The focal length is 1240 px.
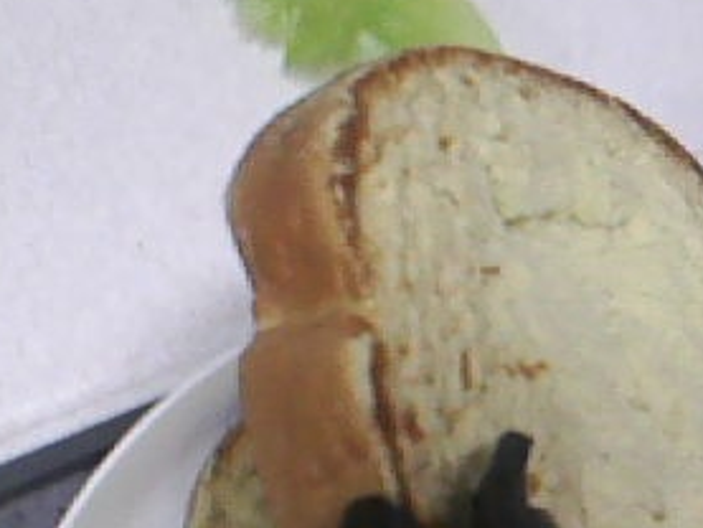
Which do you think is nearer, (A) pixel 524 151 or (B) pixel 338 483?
(B) pixel 338 483

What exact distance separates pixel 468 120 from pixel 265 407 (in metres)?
0.047

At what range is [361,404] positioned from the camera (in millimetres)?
126

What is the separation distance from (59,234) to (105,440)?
0.046 meters

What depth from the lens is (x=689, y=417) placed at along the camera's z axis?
16.1 cm

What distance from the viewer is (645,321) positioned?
0.164m

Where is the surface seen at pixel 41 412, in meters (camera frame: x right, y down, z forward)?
(-0.060, 0.029, 0.249)

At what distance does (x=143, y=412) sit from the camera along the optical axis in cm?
25.2

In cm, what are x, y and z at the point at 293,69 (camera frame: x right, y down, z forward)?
(-1.3, -4.6, 29.8)

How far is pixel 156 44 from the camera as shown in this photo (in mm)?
295

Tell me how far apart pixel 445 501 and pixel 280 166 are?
0.043 metres

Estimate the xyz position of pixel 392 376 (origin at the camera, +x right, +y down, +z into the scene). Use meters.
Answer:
(0.004, 0.012, 0.129)

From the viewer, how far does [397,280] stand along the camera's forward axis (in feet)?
0.448

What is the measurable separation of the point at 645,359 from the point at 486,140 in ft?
0.117

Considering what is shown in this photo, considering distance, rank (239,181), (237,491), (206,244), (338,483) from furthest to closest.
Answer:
(206,244)
(237,491)
(239,181)
(338,483)

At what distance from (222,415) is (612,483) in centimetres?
11.2

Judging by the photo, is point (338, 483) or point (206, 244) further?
point (206, 244)

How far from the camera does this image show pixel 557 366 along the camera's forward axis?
0.149 metres

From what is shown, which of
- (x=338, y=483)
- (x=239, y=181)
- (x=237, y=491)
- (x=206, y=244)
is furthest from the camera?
(x=206, y=244)

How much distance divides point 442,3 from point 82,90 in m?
0.083

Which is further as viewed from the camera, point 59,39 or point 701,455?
point 59,39

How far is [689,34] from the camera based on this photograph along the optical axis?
32.1 centimetres

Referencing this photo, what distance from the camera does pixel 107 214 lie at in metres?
0.272
